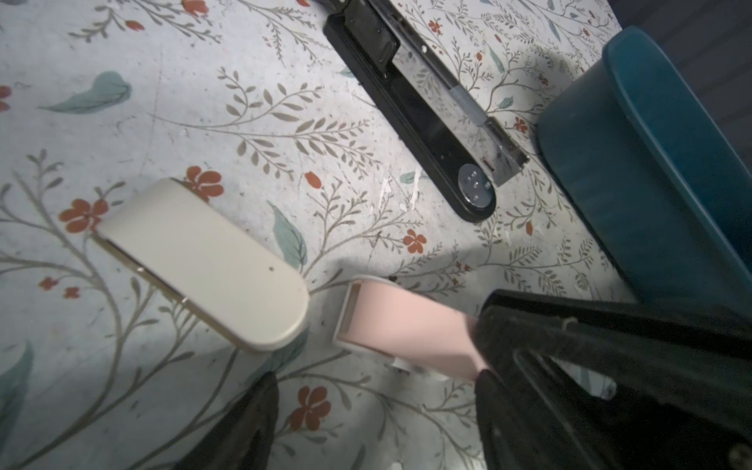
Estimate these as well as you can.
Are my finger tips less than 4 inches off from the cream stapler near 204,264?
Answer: yes
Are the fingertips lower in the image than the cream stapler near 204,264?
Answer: yes
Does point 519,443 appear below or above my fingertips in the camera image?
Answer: below
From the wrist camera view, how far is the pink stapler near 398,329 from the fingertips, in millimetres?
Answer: 21 millimetres
